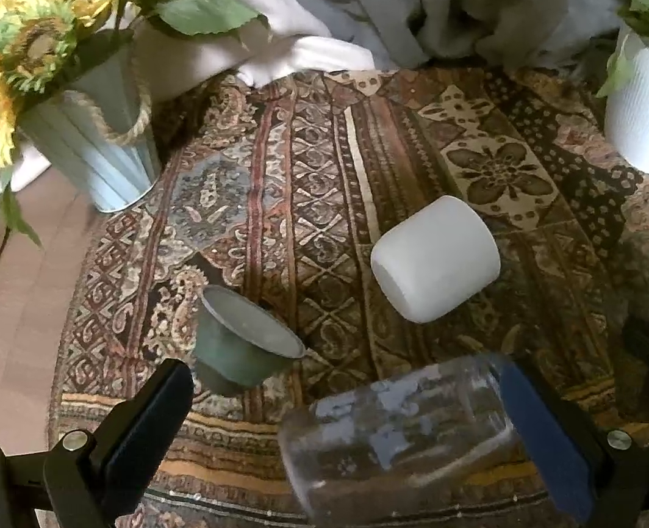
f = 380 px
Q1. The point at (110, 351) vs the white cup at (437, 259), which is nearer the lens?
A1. the white cup at (437, 259)

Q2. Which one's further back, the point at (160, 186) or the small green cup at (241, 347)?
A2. the point at (160, 186)

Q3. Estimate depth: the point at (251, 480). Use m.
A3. approx. 0.205 meters

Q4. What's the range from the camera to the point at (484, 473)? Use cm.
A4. approx. 18.6 centimeters

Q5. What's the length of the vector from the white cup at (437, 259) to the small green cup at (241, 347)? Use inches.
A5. approx. 4.8 inches

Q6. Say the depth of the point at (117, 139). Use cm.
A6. approx. 29.8 centimeters

